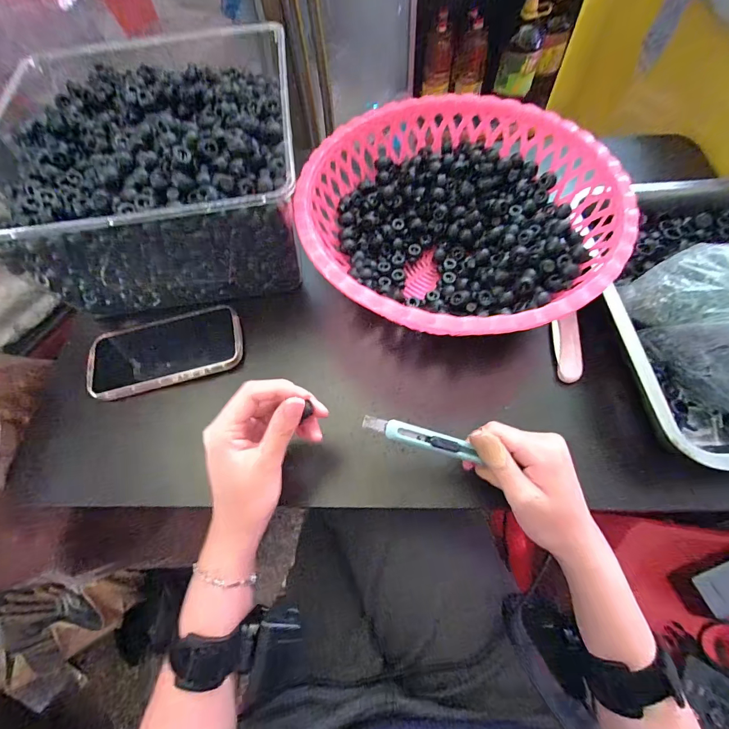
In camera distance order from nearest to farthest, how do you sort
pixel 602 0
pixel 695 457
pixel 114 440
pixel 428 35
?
pixel 695 457 < pixel 114 440 < pixel 602 0 < pixel 428 35

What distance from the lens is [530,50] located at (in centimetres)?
145.8

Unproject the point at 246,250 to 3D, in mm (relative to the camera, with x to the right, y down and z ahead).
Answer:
(-115, -112, 363)

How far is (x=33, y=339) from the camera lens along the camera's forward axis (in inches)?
29.89

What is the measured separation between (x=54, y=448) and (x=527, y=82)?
6.500 ft

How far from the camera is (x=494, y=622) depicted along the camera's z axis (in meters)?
0.345

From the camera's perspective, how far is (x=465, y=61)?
160.3 cm

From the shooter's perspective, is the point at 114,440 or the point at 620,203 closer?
the point at 620,203

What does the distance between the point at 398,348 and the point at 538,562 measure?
246 millimetres

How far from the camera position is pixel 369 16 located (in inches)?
45.22

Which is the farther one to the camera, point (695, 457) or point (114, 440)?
point (114, 440)

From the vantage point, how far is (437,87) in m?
1.603

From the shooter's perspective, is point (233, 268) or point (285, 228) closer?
point (285, 228)

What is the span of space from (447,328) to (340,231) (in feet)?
0.617

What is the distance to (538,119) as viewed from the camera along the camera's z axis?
400 millimetres

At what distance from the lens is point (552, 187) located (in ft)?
1.344

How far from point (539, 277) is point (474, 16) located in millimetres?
1746

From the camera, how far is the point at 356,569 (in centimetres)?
40.7

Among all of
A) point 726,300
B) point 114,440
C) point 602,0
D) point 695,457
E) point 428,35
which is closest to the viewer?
point 695,457

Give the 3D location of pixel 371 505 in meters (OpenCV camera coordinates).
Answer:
(0.008, 0.155, 0.409)

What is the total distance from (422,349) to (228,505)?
251 millimetres

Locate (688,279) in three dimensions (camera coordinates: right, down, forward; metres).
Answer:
(0.300, -0.078, 0.343)

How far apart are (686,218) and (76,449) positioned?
71.3cm
